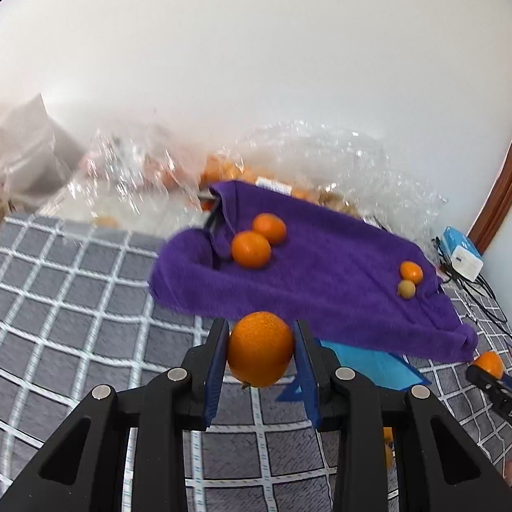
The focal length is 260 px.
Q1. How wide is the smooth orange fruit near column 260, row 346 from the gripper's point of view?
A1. Roughly 0.028 m.

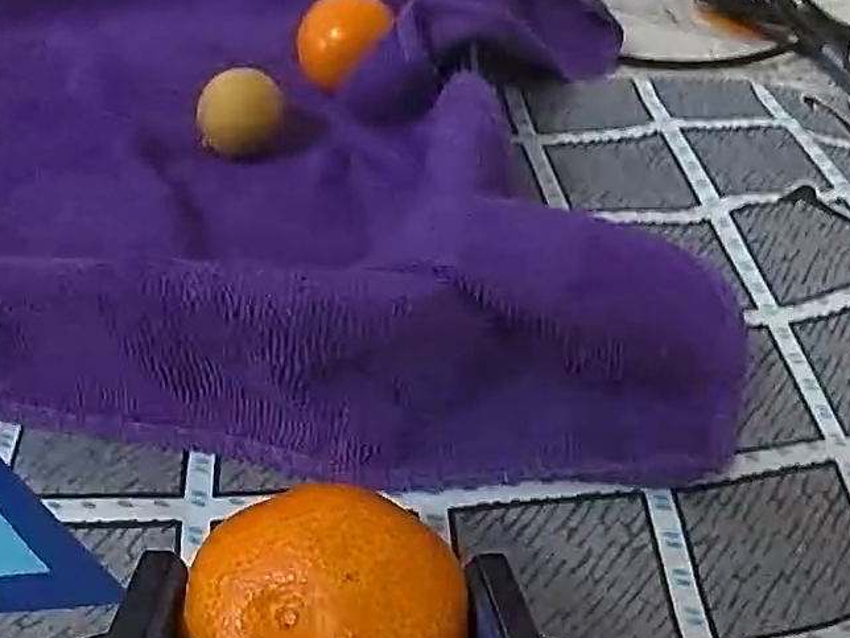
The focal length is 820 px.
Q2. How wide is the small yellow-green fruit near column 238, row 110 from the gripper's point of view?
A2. Roughly 0.023 m.

